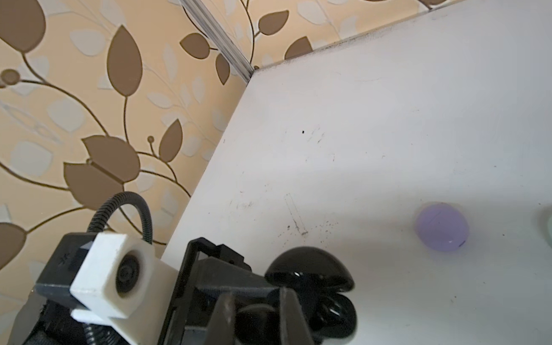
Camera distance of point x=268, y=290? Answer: Approximately 176 millimeters.
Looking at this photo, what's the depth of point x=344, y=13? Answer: Approximately 637 millimeters.
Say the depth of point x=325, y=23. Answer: Approximately 672 millimeters.
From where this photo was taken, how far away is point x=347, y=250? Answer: Approximately 398 millimeters.
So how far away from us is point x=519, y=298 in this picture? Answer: Approximately 284 millimeters.
